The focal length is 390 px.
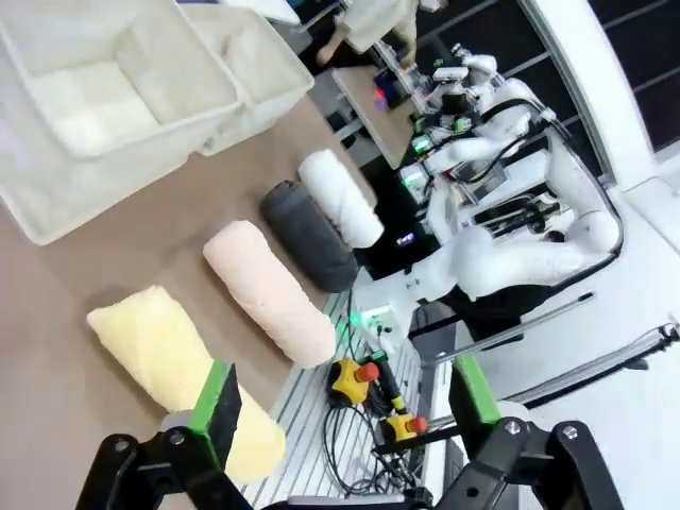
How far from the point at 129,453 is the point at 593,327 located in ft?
10.748

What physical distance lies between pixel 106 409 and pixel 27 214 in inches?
7.67

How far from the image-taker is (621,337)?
2.304 meters

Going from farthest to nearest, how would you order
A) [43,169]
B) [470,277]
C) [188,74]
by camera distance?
[470,277], [188,74], [43,169]

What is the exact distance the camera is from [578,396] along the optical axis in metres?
2.223

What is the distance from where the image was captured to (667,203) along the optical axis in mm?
2804

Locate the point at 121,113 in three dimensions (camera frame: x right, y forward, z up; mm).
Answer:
(-291, 433, 198)

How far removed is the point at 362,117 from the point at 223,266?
1563 millimetres

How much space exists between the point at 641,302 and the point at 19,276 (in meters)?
3.410

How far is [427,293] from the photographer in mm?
953

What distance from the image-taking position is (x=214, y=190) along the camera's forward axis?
1.773 feet

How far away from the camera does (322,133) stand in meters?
0.971

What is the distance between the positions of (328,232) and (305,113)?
46.4cm

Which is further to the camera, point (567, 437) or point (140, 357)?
point (140, 357)

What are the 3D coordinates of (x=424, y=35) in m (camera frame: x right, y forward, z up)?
(0.970, 3.808, 2.567)

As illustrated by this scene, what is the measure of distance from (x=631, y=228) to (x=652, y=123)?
1.394 m

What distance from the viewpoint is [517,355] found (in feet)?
9.600

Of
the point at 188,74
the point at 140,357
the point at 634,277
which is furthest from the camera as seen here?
the point at 634,277

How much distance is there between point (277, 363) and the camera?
504 mm

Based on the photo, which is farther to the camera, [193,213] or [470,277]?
[470,277]

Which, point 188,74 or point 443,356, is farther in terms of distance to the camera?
point 443,356

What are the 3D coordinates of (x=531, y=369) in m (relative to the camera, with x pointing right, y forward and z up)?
(1.523, 2.713, -0.857)

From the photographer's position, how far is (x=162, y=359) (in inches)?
11.99
